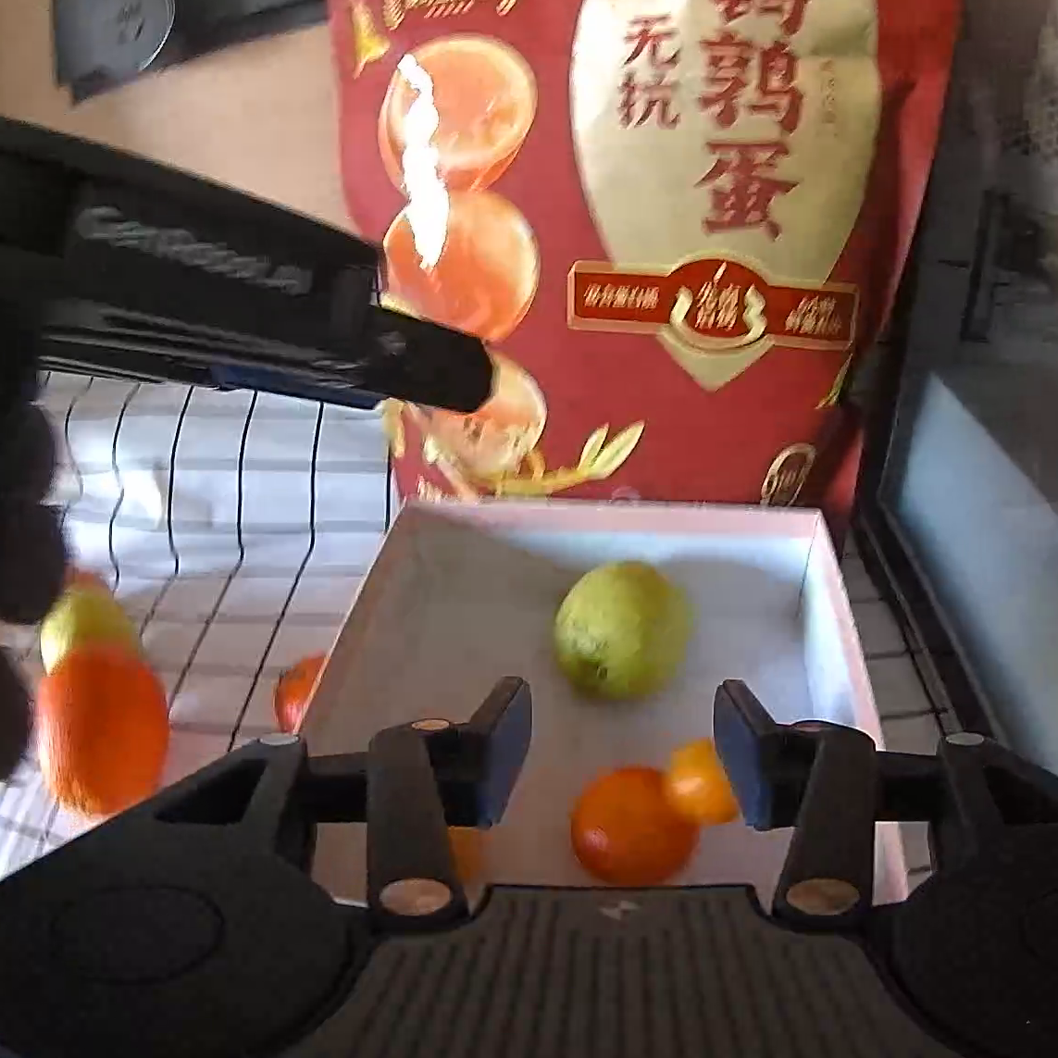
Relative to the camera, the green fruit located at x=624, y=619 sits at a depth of 275 mm.
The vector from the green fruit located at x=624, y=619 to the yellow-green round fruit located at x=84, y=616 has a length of 267 mm.
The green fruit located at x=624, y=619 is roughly 57 mm across.
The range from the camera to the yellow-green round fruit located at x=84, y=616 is 263 mm.
